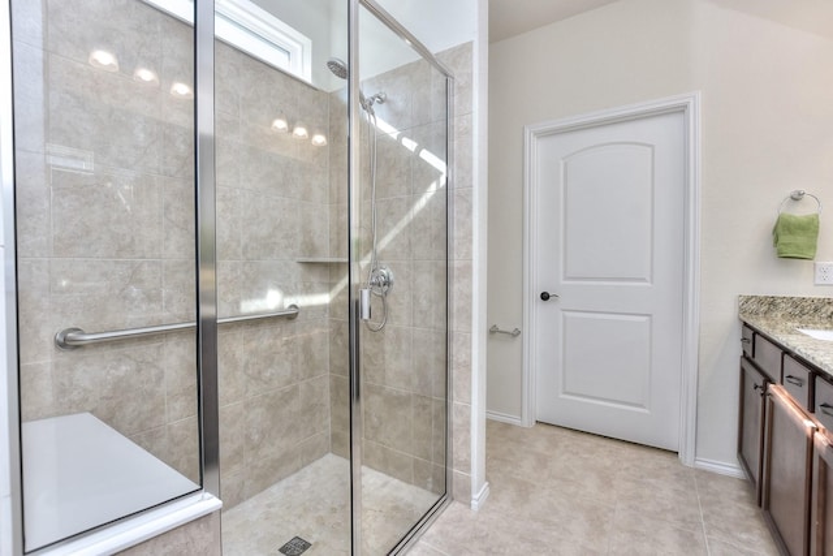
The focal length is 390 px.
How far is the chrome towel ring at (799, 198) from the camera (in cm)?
192.2
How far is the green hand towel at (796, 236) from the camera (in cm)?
185.8
